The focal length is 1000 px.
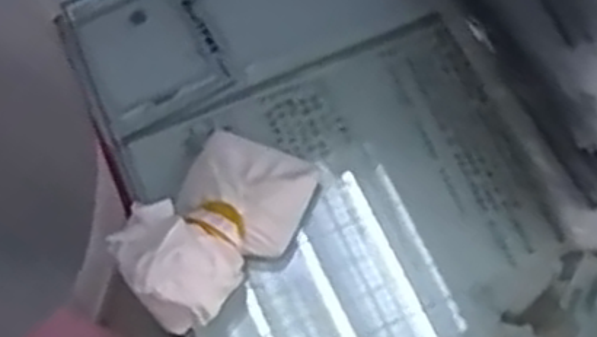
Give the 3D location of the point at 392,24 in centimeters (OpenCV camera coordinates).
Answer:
(4.2, -6.4, 44.3)

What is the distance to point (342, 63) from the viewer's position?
0.440 metres

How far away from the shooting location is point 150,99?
435 millimetres

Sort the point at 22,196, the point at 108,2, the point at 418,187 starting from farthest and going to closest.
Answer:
the point at 22,196
the point at 108,2
the point at 418,187

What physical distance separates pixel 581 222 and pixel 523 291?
0.116ft

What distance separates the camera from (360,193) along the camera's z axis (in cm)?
41.1

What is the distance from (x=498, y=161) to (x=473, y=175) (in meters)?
0.012

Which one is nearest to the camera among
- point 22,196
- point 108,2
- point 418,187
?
point 418,187

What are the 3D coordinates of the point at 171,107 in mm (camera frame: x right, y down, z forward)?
(-55, -26, 433)

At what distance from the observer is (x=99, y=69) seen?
447mm

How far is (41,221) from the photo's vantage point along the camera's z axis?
1.060 m

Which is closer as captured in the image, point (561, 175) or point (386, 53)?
point (561, 175)

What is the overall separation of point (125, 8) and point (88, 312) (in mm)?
219

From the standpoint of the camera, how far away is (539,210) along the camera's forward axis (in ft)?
1.340

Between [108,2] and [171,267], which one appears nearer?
[171,267]

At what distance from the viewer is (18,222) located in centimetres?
104.5

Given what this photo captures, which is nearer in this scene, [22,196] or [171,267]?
[171,267]

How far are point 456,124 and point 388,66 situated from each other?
4.0 cm

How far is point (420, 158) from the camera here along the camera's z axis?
0.422 meters

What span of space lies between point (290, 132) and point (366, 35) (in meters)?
0.057

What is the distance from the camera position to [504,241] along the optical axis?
1.322ft

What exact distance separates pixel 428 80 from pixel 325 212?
77 millimetres

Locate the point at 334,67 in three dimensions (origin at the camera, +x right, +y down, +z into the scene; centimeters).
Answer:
(1.6, -4.4, 44.0)
